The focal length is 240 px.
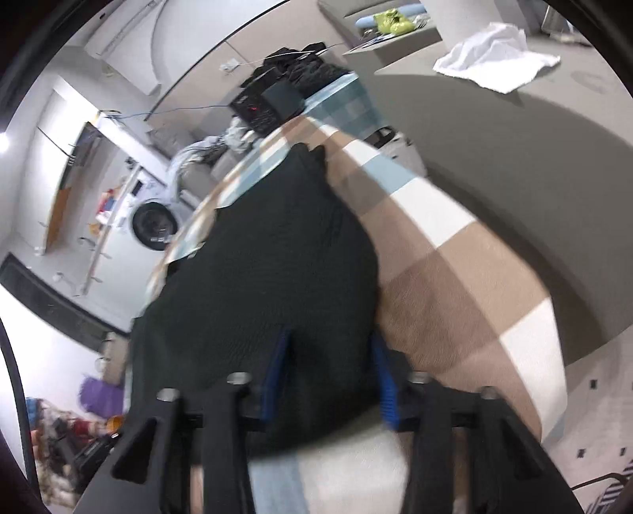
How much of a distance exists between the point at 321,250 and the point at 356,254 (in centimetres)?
2.8

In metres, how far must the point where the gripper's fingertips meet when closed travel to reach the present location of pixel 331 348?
0.008

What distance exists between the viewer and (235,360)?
0.177 metres

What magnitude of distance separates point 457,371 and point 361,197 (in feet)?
0.532

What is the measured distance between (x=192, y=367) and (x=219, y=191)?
0.510 m

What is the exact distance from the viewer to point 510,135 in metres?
0.124

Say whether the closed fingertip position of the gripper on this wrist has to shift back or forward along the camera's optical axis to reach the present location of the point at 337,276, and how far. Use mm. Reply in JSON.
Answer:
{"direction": "forward", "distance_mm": 30}

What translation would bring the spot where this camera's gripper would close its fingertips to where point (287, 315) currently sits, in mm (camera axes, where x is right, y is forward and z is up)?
(-28, 35, 7)

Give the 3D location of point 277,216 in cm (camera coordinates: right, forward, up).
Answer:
(-4.9, 23.4, 5.6)

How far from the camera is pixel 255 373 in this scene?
0.087 m

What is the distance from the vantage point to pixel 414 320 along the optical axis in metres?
0.130

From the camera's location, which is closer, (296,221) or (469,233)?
(469,233)

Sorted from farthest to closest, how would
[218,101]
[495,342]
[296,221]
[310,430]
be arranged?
[218,101] → [296,221] → [310,430] → [495,342]

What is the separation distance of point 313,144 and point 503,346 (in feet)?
1.194

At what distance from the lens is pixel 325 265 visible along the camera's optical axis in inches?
6.61

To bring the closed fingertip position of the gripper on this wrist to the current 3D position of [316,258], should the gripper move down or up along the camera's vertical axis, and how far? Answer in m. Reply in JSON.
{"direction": "up", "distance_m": 0.047}

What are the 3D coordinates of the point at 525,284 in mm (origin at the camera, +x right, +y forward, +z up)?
(108, 98, -6)

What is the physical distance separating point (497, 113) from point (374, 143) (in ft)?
3.666

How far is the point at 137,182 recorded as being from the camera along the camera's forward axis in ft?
5.047

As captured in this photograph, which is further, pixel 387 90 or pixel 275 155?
pixel 275 155

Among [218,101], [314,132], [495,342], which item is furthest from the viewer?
[218,101]

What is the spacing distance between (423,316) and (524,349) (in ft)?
0.202

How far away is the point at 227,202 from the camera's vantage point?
1.556 ft

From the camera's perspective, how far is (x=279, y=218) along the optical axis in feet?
0.754

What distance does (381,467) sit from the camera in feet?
0.310

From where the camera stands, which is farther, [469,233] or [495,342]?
[469,233]

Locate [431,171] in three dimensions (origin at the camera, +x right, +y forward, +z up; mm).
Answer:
(171, 344, 164)
